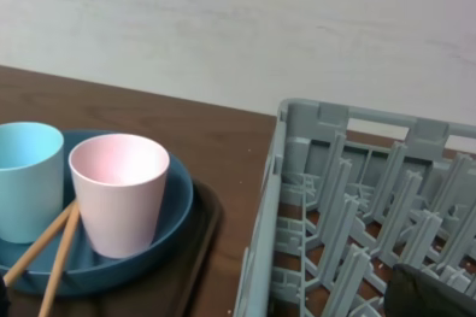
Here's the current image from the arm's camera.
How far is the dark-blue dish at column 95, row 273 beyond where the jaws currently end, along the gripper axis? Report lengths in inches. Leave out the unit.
5.4
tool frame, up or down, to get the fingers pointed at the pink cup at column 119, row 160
down
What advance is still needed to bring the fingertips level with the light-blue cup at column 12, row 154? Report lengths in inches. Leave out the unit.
9.1
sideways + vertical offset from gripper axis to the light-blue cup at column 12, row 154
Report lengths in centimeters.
15.0 left and 6.5 down
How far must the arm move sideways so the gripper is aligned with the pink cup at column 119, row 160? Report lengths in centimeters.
5.7 left
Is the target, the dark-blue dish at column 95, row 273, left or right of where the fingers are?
left
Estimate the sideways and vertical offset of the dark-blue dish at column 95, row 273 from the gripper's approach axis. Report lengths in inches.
2.5 left and 4.4 down
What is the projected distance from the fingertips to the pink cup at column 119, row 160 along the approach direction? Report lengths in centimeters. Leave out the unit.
22.5
